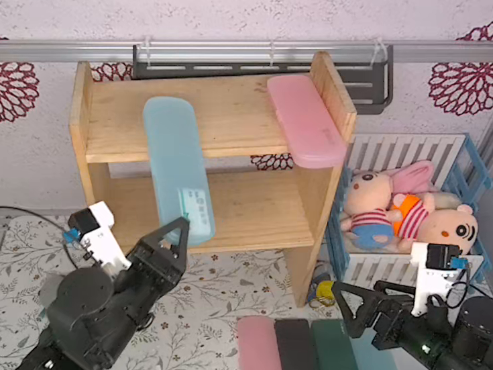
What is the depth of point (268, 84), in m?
0.81
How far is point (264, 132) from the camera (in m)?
0.74
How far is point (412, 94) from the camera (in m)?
1.06
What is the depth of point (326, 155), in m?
0.70
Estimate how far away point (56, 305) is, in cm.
49.2
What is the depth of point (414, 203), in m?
1.06
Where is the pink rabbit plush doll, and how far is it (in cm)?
(370, 195), 107.0 cm
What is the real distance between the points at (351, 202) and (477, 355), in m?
0.60
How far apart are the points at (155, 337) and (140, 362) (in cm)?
6.1
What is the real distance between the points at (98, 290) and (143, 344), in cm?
52.8
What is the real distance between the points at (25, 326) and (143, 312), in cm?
54.5
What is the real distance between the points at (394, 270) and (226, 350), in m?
0.39
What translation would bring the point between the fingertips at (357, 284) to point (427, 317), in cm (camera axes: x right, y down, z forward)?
5.5, 3.6, -9.8
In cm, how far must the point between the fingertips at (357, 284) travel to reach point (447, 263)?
13.9
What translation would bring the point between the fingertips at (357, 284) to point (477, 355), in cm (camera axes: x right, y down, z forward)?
7.0, 6.6, -18.1
